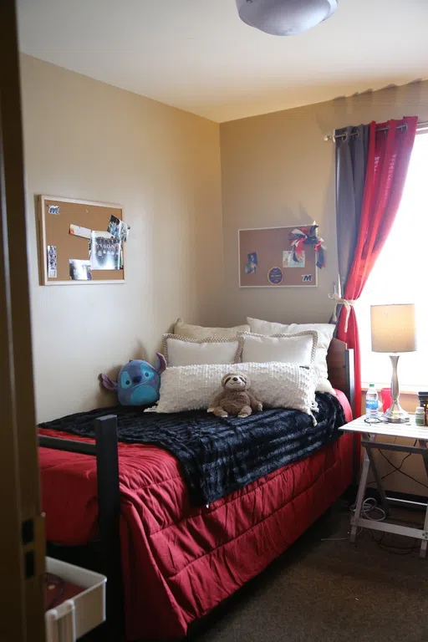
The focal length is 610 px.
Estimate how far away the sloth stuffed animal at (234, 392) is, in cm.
303.5
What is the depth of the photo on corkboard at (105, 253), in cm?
342.0
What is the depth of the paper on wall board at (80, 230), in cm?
326.0
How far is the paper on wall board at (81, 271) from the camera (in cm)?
326.0
